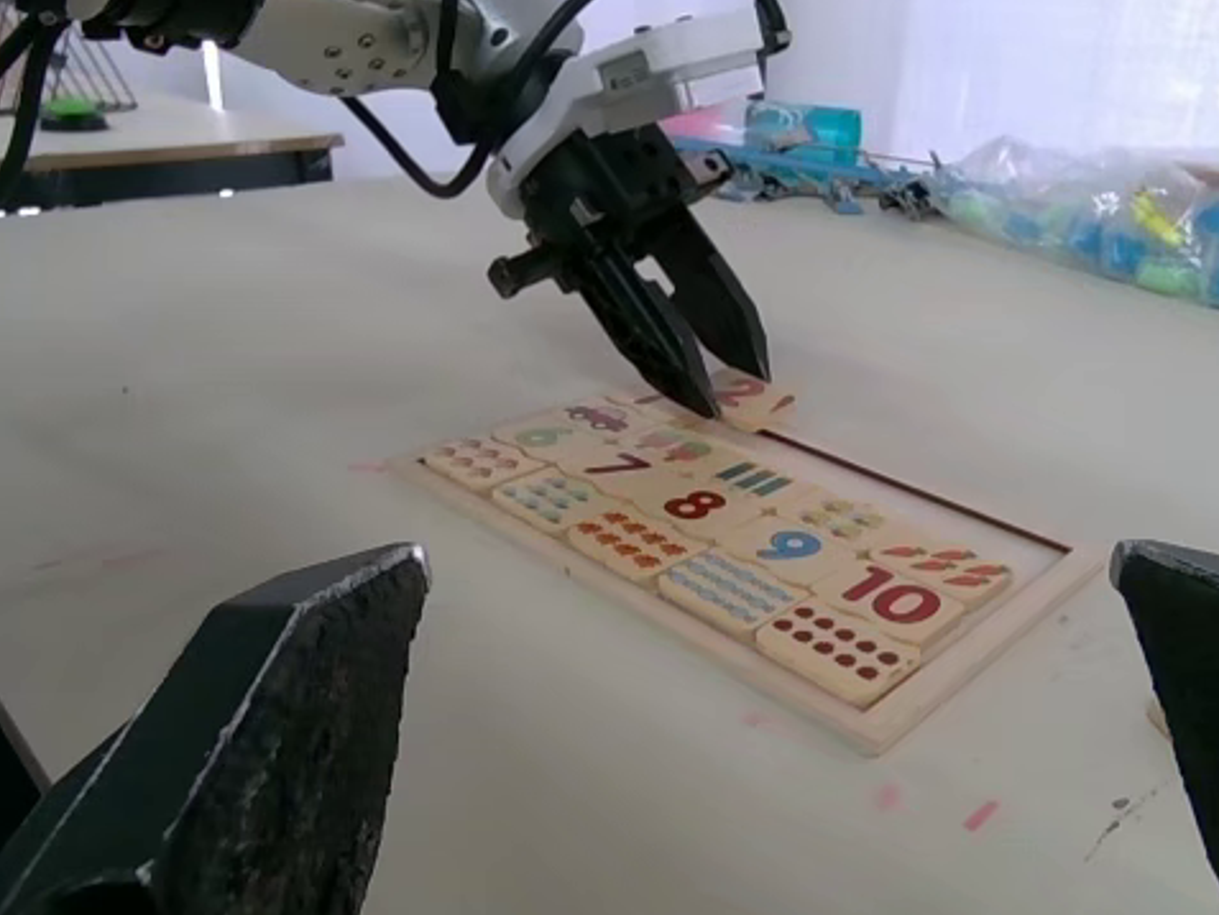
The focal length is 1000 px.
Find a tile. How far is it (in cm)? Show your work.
Position in the image: (813, 640)
Opposite edges: (770, 621), (896, 682)
Apparent span = √((896 - 770)² + (682 - 621)²) = 140 px
Physical span ≈ 3.7 cm
Depth = focal length × physical span / apparent span = 1000 × 3.7 / 140 = 26.4 cm
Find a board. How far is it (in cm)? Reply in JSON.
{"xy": [847, 589], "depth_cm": 27.9}
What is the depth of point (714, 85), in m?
0.326
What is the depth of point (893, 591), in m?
0.279
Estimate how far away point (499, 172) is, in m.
0.368
